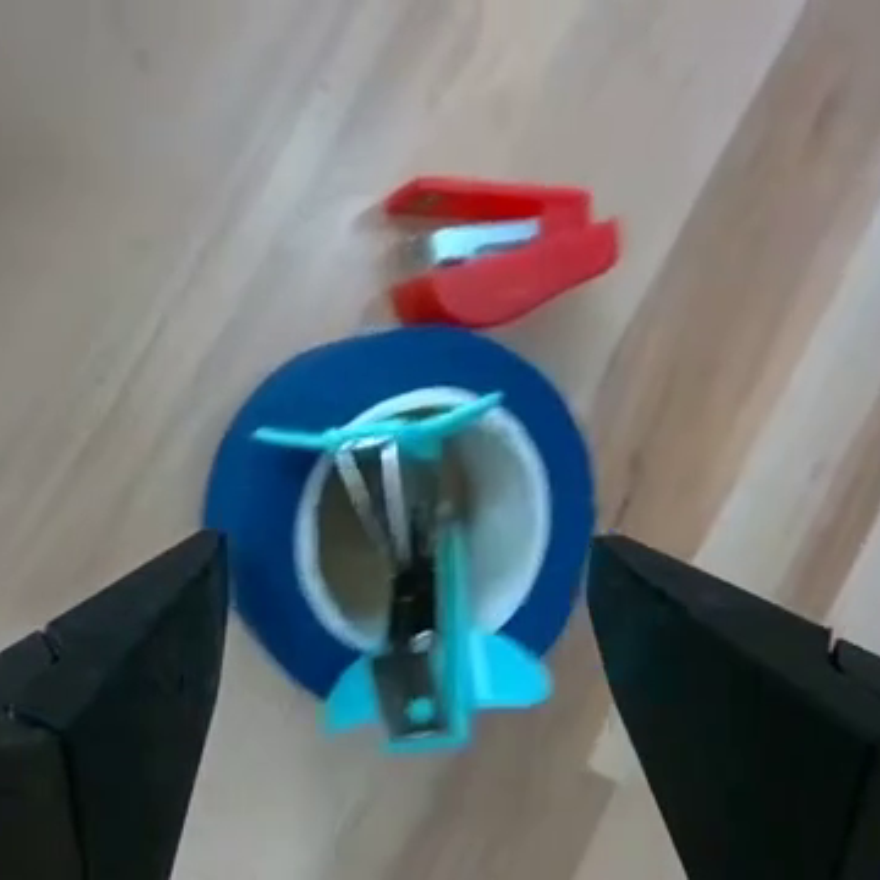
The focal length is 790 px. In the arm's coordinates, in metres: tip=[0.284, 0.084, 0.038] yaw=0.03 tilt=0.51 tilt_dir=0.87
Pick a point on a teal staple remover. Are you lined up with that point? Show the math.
Teal staple remover: pixel (409, 600)
Spot straight below the gripper: (355, 568)
Gap right in the picture ~ 0.004 m
Gap up in the picture ~ -0.004 m
Picture right, in the arm's axes = (cos(yaw), sin(yaw)) = (cos(0.03), sin(0.03)) = (1.000, 0.030)
Picture up, in the arm's axes = (-sin(yaw), cos(yaw)) = (-0.030, 1.000)
Move = gap right * picture right + gap up * picture up = 0.004 * (1.000, 0.030) + (-0.004) * (-0.030, 1.000) = (0.004, -0.004) m
Goal = tip + move = (0.284, 0.084) + (0.004, -0.004) = (0.288, 0.080) m
Length of the move = sqrt(0.004**2 + (-0.004)**2) = 0.006 m
Lined up (within 0.02 m)? 0.006 < 0.02, so yes
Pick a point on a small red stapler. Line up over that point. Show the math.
Small red stapler: pixel (495, 245)
Spot straight below the gripper: (355, 568)
Gap right in the picture ~ 0.030 m
Gap up in the picture ~ 0.058 m
Picture right, in the arm's axes = (cos(yaw), sin(yaw)) = (cos(0.03), sin(0.03)) = (1.000, 0.030)
Picture up, in the arm's axes = (-sin(yaw), cos(yaw)) = (-0.030, 1.000)
Move = gap right * picture right + gap up * picture up = 0.030 * (1.000, 0.030) + 0.058 * (-0.030, 1.000) = (0.028, 0.059) m
Goal = tip + move = (0.284, 0.084) + (0.028, 0.059) = (0.312, 0.143) m
Length of the move = sqrt(0.028**2 + 0.059**2) = 0.065 m
Already lined up (within 0.02 m)? 0.065 >= 0.02, so no
